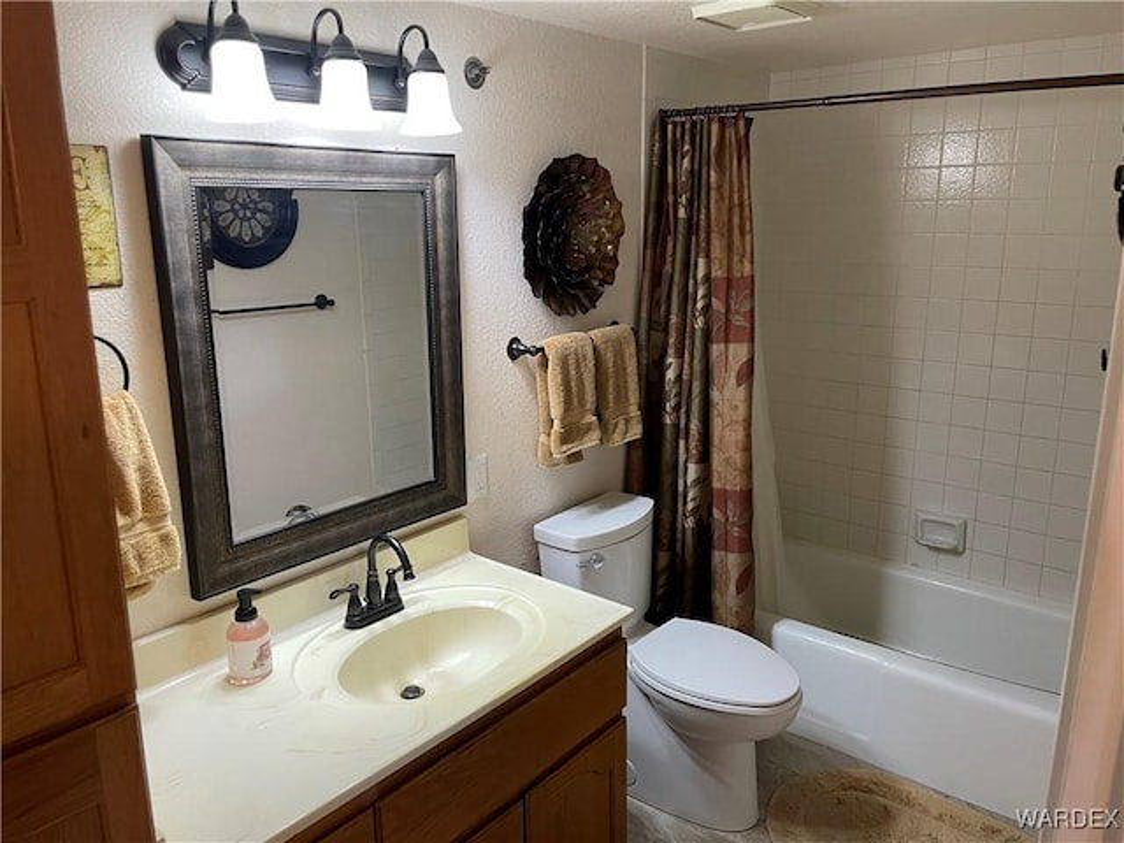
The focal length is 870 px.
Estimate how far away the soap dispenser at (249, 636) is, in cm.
163.2
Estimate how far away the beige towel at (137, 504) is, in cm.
146.4
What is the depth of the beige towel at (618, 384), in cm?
249.8
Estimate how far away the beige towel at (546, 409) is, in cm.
233.6
